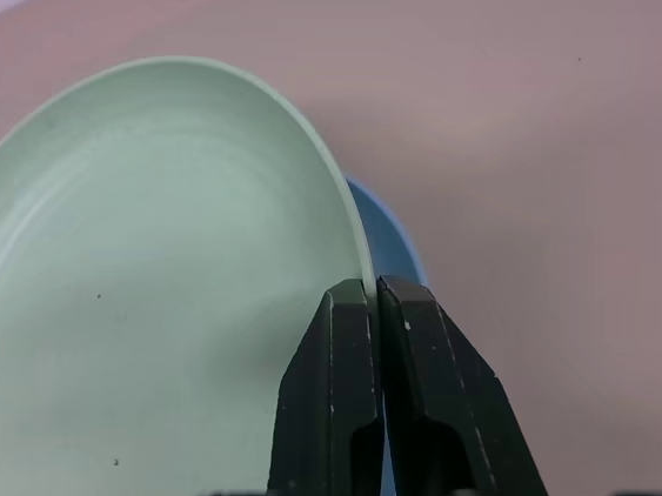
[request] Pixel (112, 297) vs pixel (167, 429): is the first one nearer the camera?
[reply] no
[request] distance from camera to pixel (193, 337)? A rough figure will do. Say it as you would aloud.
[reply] thirteen centimetres
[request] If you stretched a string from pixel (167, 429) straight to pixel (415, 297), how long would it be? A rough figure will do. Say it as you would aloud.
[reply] nine centimetres
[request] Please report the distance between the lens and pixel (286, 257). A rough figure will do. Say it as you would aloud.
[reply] twelve centimetres
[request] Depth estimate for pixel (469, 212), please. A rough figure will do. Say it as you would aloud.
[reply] twenty centimetres
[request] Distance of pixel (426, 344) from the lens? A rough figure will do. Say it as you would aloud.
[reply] seven centimetres
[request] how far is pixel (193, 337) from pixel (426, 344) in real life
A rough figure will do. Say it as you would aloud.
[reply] eight centimetres
